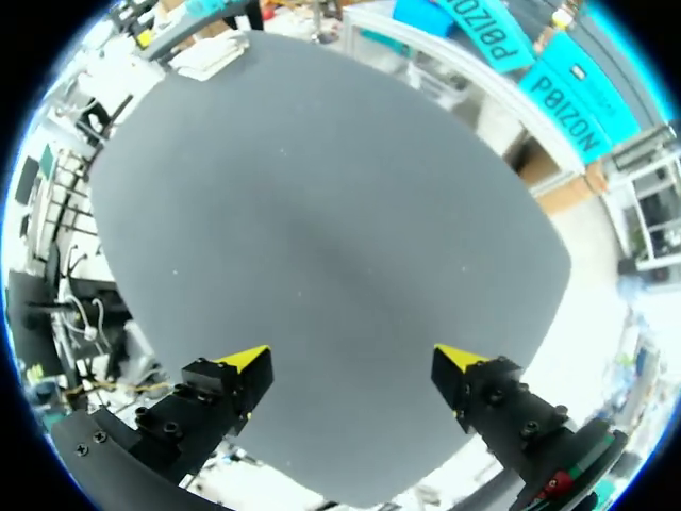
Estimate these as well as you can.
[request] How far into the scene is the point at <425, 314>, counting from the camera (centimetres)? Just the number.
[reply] 29.1
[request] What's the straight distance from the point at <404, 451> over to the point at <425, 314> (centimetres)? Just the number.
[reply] 23.5
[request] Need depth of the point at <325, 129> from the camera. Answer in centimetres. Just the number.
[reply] 31.3
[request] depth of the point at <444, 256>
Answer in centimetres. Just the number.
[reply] 30.1
